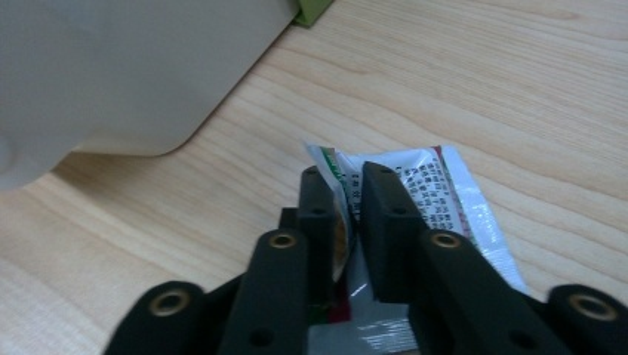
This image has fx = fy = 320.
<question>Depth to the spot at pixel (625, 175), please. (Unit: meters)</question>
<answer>about 0.13 meters</answer>
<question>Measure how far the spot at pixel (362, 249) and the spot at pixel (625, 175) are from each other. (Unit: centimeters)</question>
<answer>about 12 centimeters</answer>
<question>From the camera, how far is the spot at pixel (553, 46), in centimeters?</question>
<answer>about 16 centimeters</answer>
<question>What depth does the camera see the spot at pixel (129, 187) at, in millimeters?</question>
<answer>about 124 millimeters</answer>
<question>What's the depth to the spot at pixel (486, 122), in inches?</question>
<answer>about 6 inches</answer>
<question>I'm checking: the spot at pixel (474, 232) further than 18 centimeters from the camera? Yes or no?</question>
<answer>no</answer>
